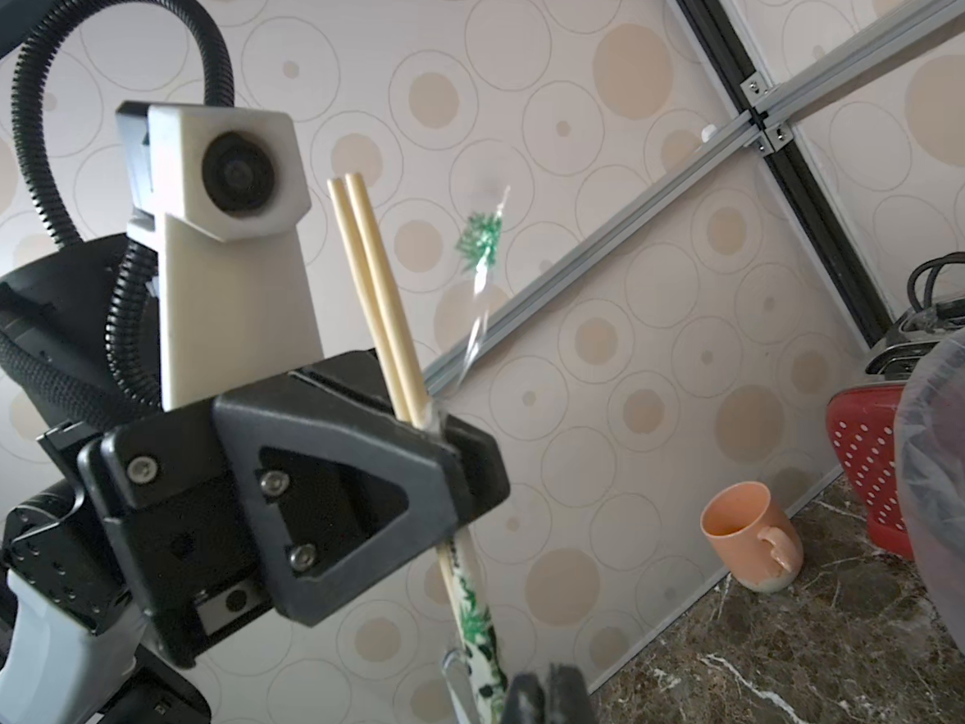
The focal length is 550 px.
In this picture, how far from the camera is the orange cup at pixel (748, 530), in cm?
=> 60.3 cm
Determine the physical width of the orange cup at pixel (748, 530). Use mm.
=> 84 mm
